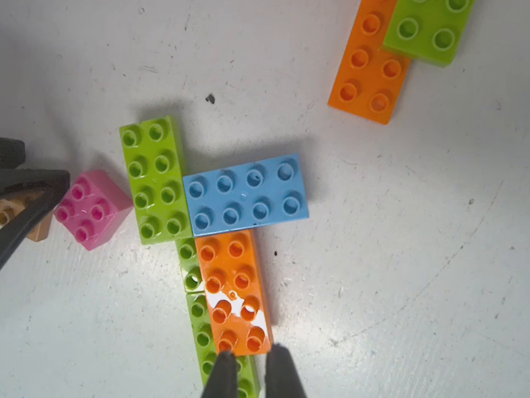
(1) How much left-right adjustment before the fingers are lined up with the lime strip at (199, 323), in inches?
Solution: It comes to 0.5 inches left.
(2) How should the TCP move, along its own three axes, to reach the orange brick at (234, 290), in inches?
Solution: Shift 0.3 inches right, 2.5 inches down and 3.2 inches forward.
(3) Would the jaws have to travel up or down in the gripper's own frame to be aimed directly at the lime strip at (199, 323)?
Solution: For pointing at the lime strip at (199, 323), the required vertical shift in the gripper's frame is down.
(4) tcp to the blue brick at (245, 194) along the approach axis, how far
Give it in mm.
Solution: About 99 millimetres.
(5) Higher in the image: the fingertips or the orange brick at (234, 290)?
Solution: In the image, the orange brick at (234, 290) appears higher than the fingertips.
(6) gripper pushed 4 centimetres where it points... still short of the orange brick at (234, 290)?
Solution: Yes.
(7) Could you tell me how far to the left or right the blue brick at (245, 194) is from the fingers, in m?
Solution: 0.012 metres right or so.
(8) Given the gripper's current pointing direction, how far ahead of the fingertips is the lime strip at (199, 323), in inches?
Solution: 3.3 inches in the pointing direction.
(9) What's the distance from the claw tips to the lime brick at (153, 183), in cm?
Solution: I estimate 11.9 centimetres.
